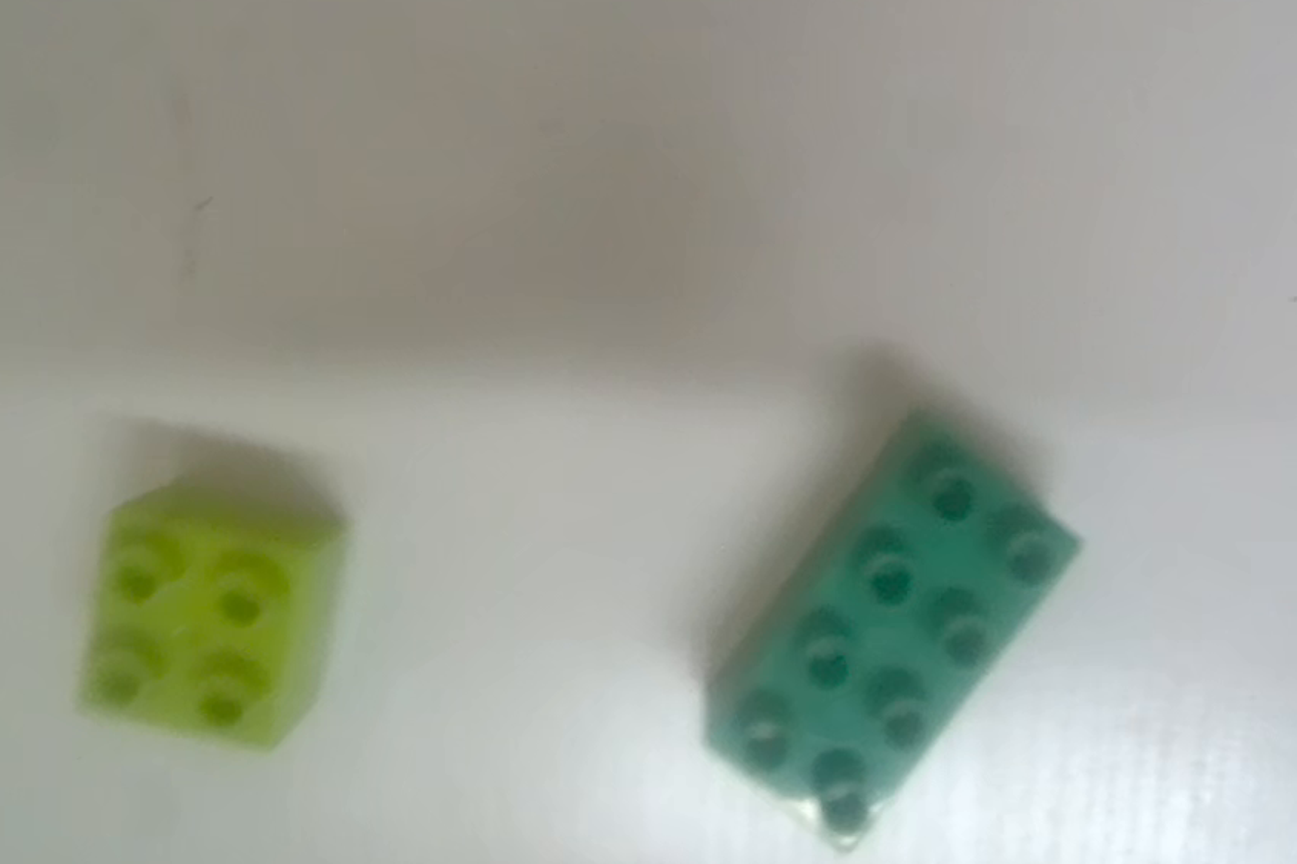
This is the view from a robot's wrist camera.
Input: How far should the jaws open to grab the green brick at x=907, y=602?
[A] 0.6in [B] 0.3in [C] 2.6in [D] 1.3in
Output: [D]
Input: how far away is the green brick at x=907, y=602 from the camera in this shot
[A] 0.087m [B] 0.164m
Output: [B]
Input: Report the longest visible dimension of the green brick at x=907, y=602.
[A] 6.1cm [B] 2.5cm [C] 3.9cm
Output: [A]
